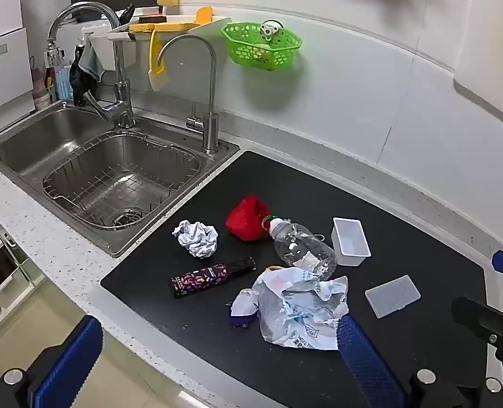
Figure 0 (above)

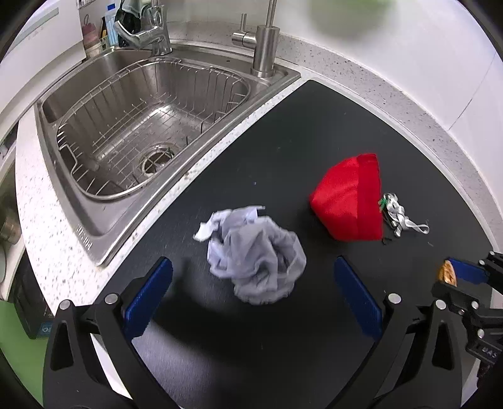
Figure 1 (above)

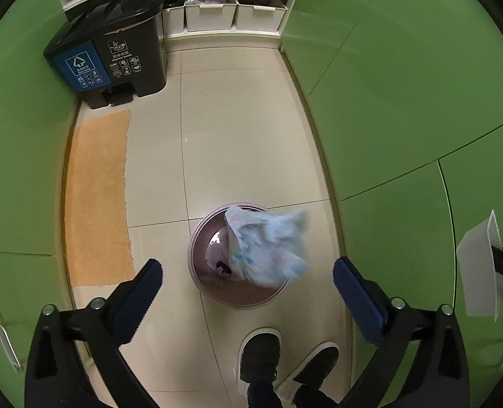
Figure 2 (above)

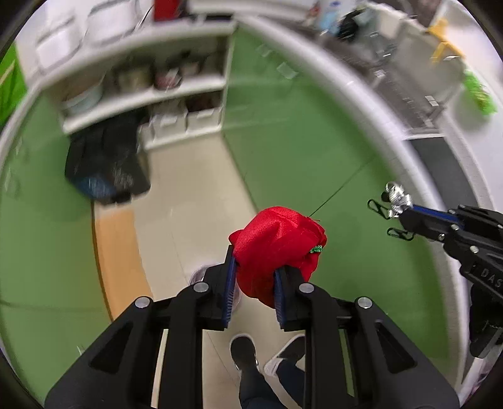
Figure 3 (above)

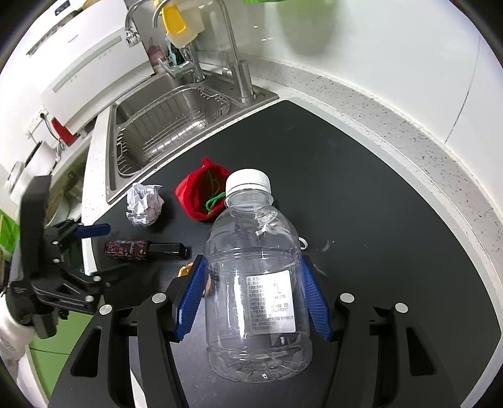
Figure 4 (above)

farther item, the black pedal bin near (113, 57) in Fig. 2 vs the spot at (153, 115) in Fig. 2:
The spot at (153, 115) in Fig. 2.
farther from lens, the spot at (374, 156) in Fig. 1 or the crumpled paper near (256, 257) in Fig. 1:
The spot at (374, 156) in Fig. 1.
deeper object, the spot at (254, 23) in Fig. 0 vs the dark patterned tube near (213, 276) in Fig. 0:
The spot at (254, 23) in Fig. 0.
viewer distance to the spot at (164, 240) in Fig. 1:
13.9cm.
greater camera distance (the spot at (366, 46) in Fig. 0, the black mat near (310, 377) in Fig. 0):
The spot at (366, 46) in Fig. 0.
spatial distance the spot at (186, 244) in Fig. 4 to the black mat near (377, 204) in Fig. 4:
23.6cm.
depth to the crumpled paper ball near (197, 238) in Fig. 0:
38.9cm.
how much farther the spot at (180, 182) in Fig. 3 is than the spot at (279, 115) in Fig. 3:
51.3cm.
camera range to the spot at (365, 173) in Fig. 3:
32.4cm.
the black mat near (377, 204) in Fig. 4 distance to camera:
20.1cm.
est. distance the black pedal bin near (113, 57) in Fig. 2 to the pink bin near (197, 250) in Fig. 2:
62.9cm.
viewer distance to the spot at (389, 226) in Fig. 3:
29.7cm.
